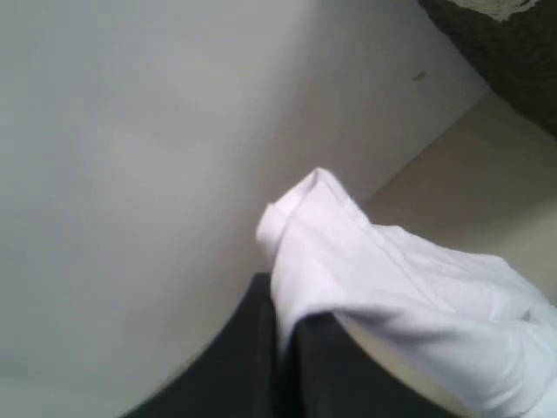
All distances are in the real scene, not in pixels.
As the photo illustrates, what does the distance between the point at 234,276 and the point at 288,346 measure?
720 millimetres

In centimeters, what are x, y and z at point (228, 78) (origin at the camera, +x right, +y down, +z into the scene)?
(-6.1, -13.9, 54.0)

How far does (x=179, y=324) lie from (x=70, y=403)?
30.1cm

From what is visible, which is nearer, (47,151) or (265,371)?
(265,371)

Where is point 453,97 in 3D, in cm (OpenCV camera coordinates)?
(27.6, -14.3, 67.4)

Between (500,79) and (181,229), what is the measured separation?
486 mm

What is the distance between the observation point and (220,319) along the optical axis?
0.87 m

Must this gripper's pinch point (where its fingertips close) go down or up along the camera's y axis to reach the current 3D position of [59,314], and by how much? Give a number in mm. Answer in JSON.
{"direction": "down", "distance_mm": 173}

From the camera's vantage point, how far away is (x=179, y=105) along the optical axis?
542 millimetres

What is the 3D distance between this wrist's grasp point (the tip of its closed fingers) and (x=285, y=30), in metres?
0.46

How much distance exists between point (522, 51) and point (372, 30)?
0.22 meters

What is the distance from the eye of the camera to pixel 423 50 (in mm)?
599

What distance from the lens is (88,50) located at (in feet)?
1.54

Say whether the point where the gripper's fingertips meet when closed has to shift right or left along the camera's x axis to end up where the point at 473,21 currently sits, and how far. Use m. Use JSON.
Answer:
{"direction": "right", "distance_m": 0.170}

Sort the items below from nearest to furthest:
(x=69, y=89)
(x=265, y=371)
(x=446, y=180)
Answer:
1. (x=265, y=371)
2. (x=69, y=89)
3. (x=446, y=180)

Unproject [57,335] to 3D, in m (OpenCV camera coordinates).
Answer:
(-0.373, 0.249, 0.738)

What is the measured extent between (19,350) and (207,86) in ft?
1.85

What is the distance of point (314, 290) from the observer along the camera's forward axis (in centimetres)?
10.2

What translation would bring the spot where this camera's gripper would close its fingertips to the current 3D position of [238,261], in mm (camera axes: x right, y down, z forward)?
(-70, 98, 654)

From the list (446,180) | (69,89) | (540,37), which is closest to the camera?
(540,37)

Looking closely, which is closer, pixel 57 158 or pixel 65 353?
pixel 57 158

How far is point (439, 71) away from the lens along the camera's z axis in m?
0.63

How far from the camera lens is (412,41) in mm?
585

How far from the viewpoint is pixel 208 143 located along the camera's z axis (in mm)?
591

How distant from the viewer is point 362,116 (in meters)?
0.65

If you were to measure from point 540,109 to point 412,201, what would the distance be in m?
0.24

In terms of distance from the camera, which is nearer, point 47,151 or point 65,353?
point 47,151
